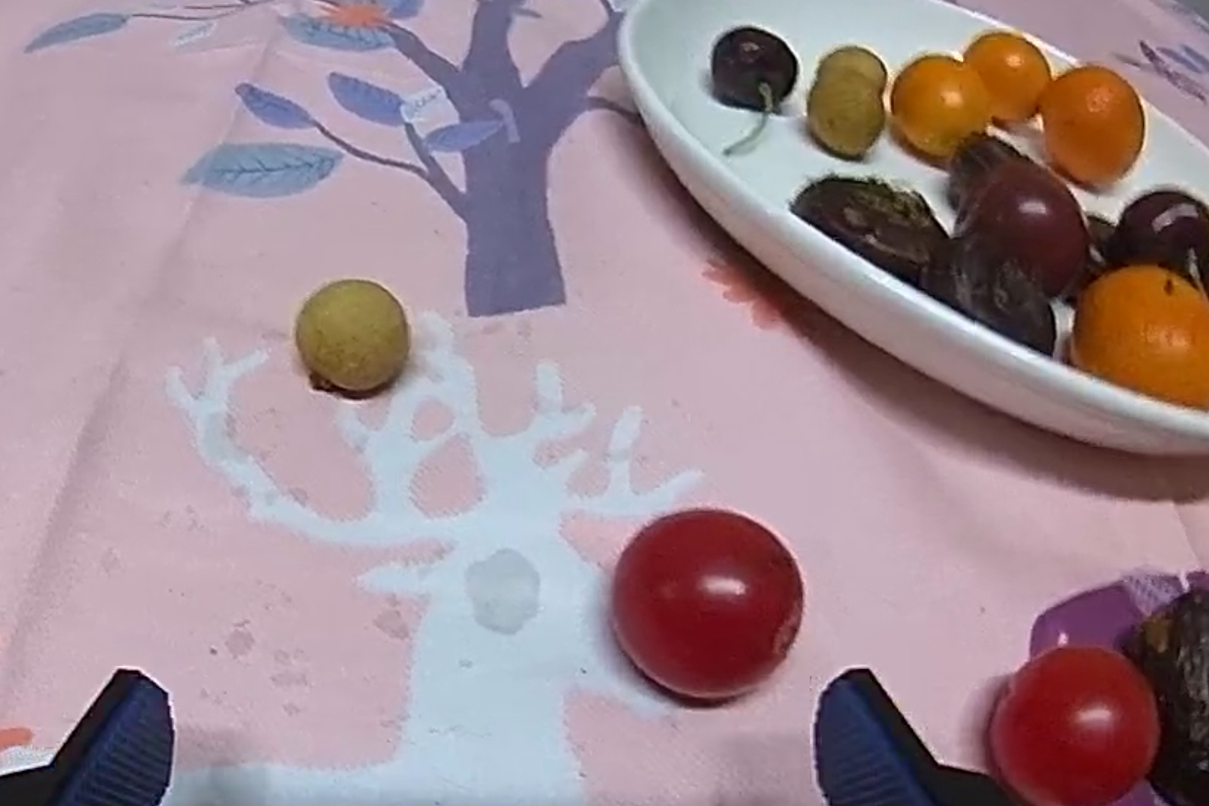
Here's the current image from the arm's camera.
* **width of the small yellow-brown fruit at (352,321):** 23mm
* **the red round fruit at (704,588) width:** 31mm
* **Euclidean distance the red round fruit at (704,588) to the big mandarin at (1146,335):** 134mm
